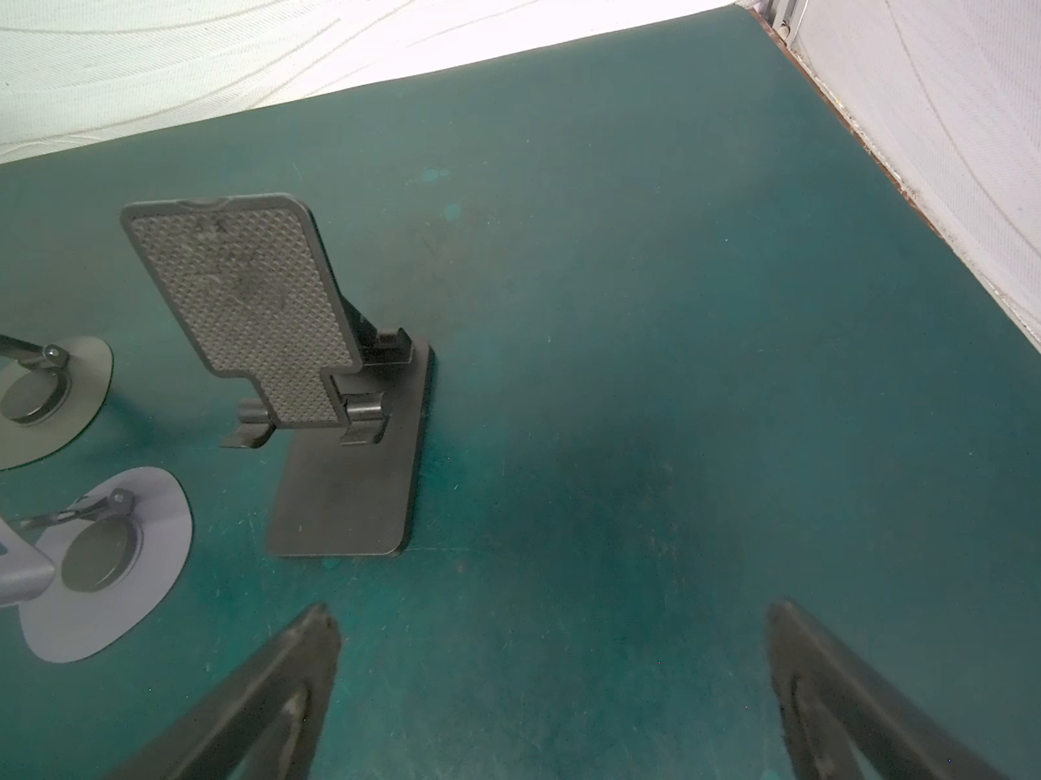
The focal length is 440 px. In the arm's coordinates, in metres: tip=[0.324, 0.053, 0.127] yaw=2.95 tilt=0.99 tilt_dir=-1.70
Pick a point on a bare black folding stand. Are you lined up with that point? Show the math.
Bare black folding stand: at (233, 255)
Where the gripper would land, going straight down: (567, 637)
Gap right in the picture ≈ -0.113 m
Gap up in the picture ≈ 0.112 m
Picture right, in the arm's axes = (cos(yaw), sin(yaw)) = (cos(2.95), sin(2.95)) = (-0.982, 0.190)
Picture up, in the arm's axes = (-sin(yaw), cos(yaw)) = (-0.190, -0.982)
Move = gap right × picture right + gap up × picture up = -0.113 × (-0.982, 0.190) + 0.112 × (-0.190, -0.982) = (0.090, -0.131) m
Goal = tip + move = (0.324, 0.053) + (0.090, -0.131) = (0.414, -0.078) m
Distance to move = √(0.090² + (-0.131)²) = 0.159 m
Lined up (within 0.02 m)? 0.159 ≥ 0.02, so no
